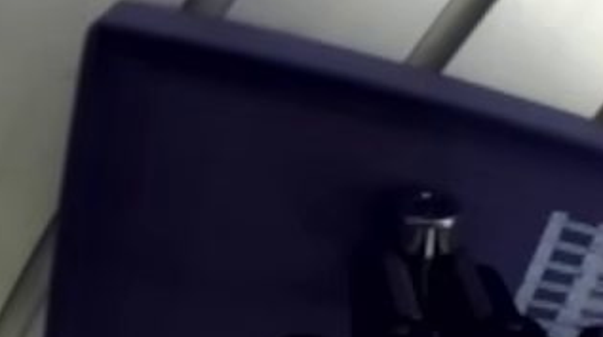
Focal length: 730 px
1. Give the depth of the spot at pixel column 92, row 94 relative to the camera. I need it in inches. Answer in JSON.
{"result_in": 5}
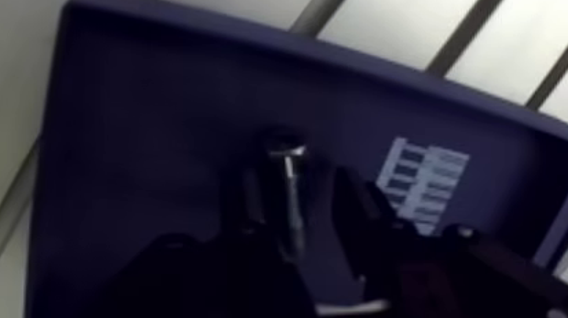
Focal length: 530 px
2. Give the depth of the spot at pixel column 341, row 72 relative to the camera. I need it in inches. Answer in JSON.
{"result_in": 7}
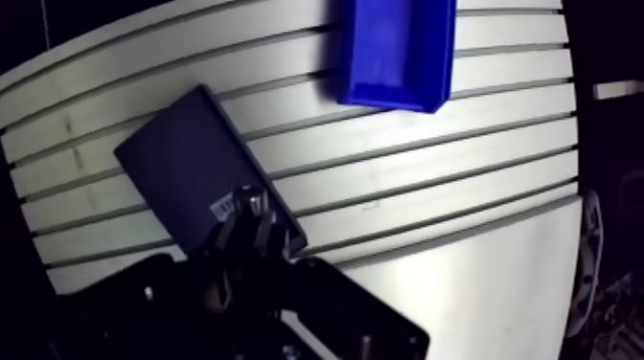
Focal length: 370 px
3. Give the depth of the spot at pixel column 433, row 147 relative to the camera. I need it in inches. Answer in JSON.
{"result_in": 17}
